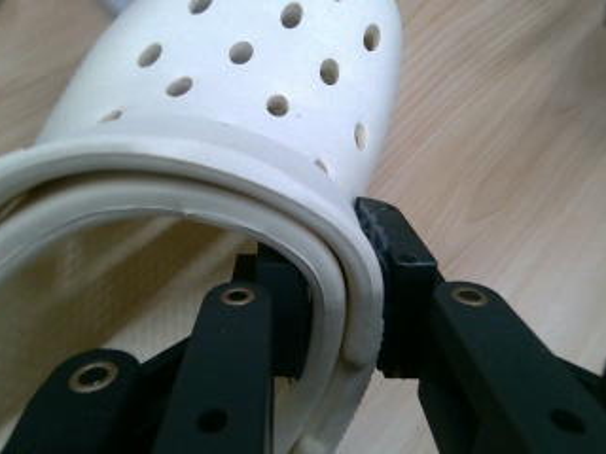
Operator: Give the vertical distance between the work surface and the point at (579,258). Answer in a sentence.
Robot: The point at (579,258) is 0 millimetres above the work surface.
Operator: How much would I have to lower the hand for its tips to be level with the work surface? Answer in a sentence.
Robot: The tool tip's height over the work surface is 107 millimetres.
